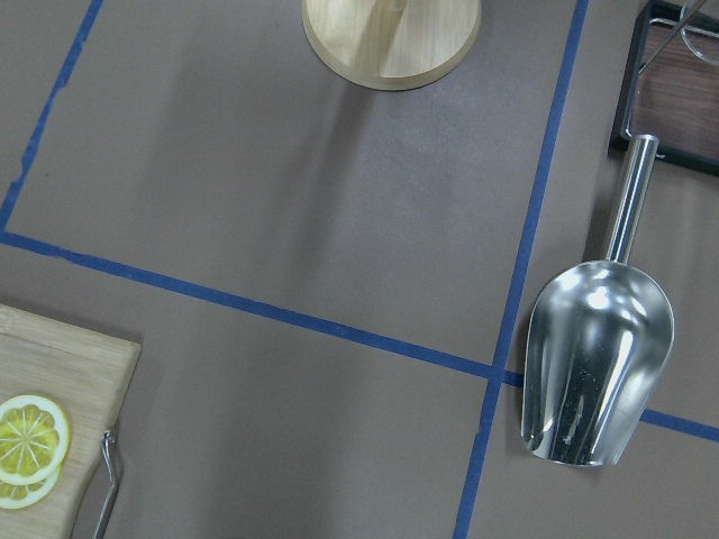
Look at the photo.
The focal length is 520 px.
> Work out how far the surface at (16, 404) is from the camera's viewpoint. Measure in cm.
36.0 cm
> Let me know the depth of the surface at (430, 194). Measure in cm.
41.2 cm
> Estimate the camera's range to the surface at (680, 293). Measure in cm.
40.0 cm
> Find the distance between the surface at (355, 192) and the camera. Measure in cm.
41.1 cm
> How much distance separates the camera from the surface at (366, 203) in cm?
41.0 cm
> How distant is the surface at (366, 203) from the surface at (362, 42) in cm?
13.5 cm
> How do the surface at (590, 264) and the surface at (362, 42) compare, which is closer to the camera?
The surface at (590, 264)
> Say how far the surface at (16, 404) is from the surface at (430, 194). Measure in cm.
33.7 cm
